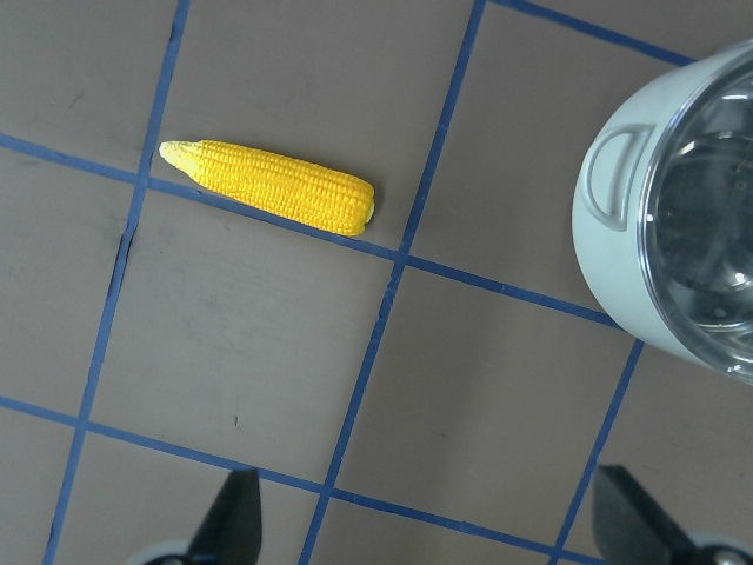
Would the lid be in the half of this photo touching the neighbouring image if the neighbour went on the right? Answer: yes
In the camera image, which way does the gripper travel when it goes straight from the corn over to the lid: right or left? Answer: right
